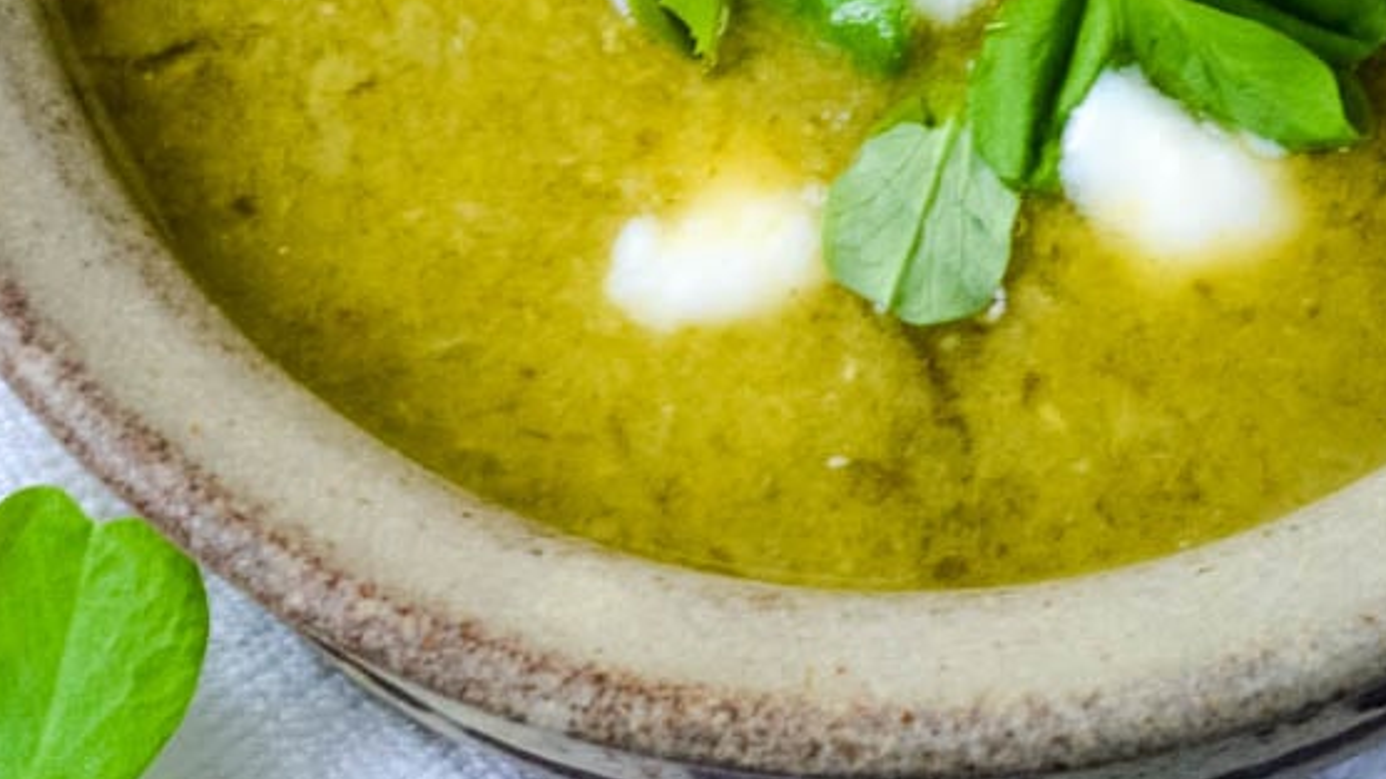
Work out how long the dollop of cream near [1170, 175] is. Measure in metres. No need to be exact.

Looks like 0.02 m.

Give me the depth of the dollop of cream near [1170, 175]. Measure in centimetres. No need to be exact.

39 cm from the camera.

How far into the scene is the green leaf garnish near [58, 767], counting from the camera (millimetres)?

About 408 mm from the camera.

